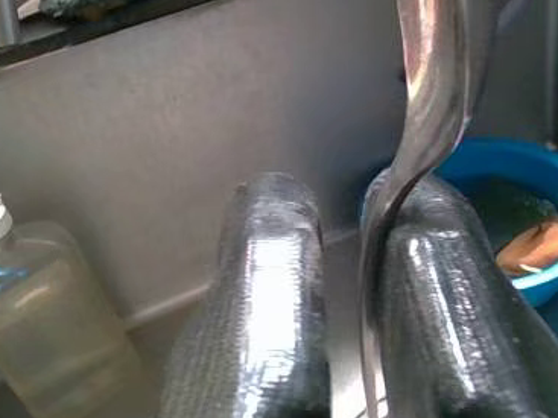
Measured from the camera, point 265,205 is 8.2 cm away.
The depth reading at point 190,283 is 46.7 cm.
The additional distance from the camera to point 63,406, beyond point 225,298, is 33.8 cm.
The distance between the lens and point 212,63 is 39.2 cm.
